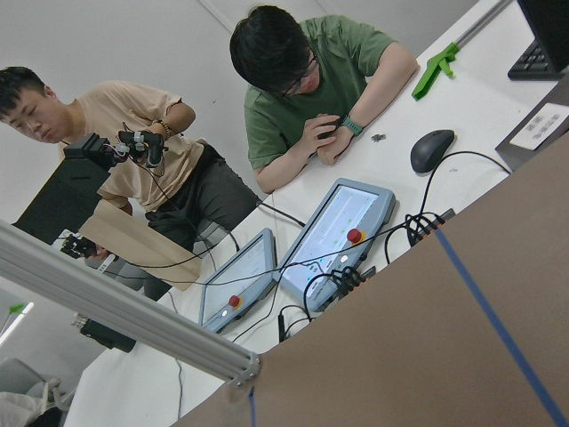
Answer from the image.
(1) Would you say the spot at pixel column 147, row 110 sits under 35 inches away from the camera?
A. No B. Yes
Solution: A
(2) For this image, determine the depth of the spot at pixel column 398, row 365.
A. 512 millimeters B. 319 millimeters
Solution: A
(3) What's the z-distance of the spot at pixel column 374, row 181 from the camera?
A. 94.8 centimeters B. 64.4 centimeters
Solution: A
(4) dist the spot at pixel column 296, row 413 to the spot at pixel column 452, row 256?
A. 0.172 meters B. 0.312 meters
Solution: B
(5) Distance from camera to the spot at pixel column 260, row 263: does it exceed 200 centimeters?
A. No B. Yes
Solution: A
